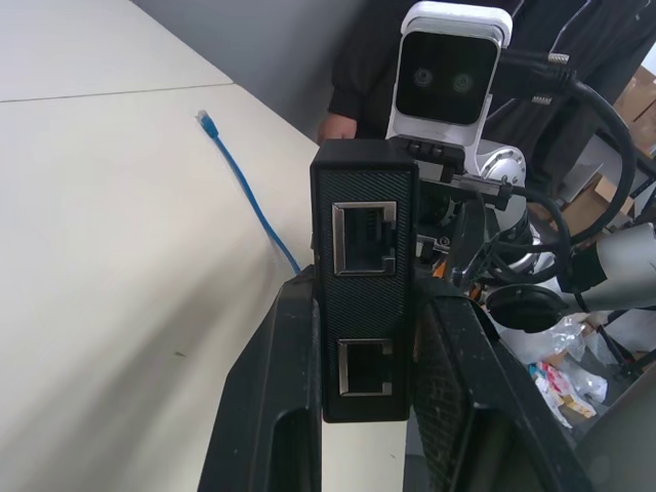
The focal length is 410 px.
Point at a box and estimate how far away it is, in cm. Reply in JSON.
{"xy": [363, 277], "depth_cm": 8.2}
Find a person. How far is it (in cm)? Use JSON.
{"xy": [359, 62], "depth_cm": 79.7}
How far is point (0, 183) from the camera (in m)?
0.232
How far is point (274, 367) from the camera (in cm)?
6.4
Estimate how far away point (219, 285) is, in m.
0.281
